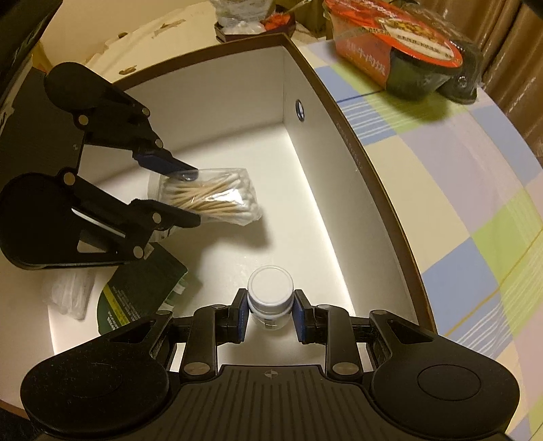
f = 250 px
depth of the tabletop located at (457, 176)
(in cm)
23.2 cm
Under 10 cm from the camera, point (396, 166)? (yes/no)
no
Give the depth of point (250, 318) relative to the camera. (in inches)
8.0 in
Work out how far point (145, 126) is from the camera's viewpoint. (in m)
0.149 m
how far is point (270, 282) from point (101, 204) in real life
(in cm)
9.6 cm
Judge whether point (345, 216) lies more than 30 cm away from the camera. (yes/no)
no
